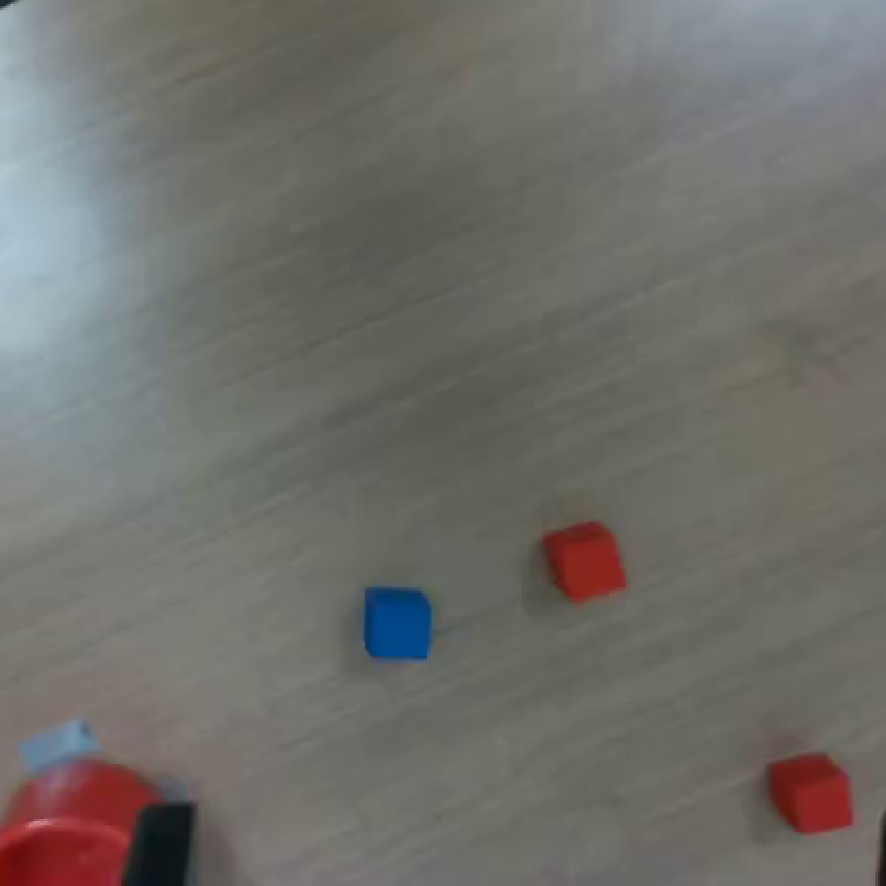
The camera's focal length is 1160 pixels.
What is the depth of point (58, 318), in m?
0.509
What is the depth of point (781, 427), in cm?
53.1
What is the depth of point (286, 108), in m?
0.501
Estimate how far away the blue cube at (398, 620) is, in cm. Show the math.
True size ≈ 3.0 cm
Endpoints: (398, 590), (398, 659)
Apparent size = 659 - 590 = 69 px
Depth = focal length · true size / apparent size = 1160 · 3.0 / 69 = 50.4 cm
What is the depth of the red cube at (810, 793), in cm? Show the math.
True size ≈ 3.3 cm
Endpoints: (775, 802), (847, 784)
Apparent size = √((847 - 775)² + (802 - 784)²) = 74 px
Depth = focal length · true size / apparent size = 1160 · 3.3 / 74 = 51.7 cm
